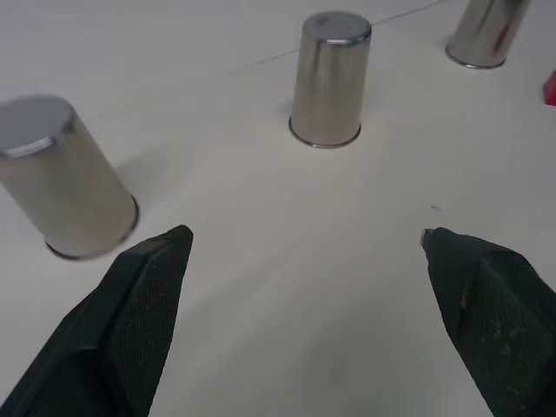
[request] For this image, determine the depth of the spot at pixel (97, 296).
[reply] 2.5 in.
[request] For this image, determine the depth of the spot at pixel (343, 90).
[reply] 9.5 in.
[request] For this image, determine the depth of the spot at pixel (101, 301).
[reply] 2.5 in.
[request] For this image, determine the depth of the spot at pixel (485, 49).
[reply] 13.2 in.
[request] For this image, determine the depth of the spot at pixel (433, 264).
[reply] 3.7 in.
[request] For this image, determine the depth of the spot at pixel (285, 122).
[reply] 11.3 in.
